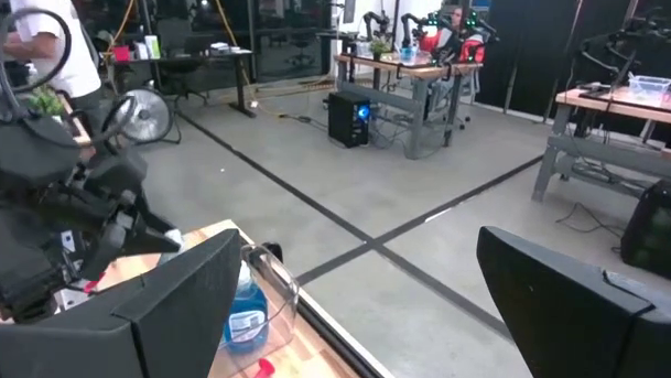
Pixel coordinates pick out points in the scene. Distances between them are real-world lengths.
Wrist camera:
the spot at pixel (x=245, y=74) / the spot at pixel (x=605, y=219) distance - 4.45 meters
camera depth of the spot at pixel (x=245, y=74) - 5.03 meters
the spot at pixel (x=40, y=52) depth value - 1.69 meters
